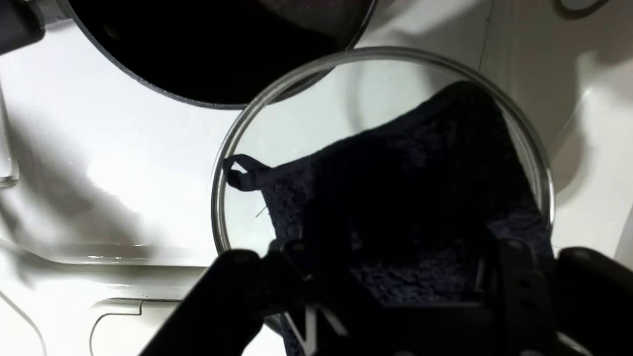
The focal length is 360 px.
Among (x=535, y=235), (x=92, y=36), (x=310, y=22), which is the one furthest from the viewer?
(x=310, y=22)

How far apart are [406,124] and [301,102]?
0.192m

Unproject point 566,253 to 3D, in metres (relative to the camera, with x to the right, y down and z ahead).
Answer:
(0.080, 0.023, 0.117)

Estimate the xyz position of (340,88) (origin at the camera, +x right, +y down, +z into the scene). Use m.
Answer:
(0.020, -0.084, 0.331)

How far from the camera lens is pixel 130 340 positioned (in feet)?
1.287

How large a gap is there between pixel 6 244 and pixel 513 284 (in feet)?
1.589

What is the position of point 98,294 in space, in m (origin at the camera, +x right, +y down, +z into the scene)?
(-0.234, 0.121, 0.385)

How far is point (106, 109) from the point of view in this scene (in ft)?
1.075

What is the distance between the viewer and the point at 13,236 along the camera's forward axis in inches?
14.96

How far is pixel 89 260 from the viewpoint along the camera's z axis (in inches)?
14.83

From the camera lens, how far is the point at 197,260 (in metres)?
0.387

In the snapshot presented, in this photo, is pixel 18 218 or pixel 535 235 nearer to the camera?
pixel 535 235

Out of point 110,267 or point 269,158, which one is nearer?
point 269,158

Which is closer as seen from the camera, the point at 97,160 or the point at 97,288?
the point at 97,160

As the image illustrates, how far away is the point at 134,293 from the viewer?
386 millimetres

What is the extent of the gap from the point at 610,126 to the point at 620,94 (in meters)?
0.030

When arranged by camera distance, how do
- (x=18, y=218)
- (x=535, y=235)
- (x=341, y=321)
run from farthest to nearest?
(x=18, y=218)
(x=535, y=235)
(x=341, y=321)

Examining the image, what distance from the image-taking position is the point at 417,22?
1.062ft

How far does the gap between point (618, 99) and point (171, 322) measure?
415 mm

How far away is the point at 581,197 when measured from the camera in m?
0.368

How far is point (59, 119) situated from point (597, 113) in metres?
0.498

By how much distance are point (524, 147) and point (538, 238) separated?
0.063m

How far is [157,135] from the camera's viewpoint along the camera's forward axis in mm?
338
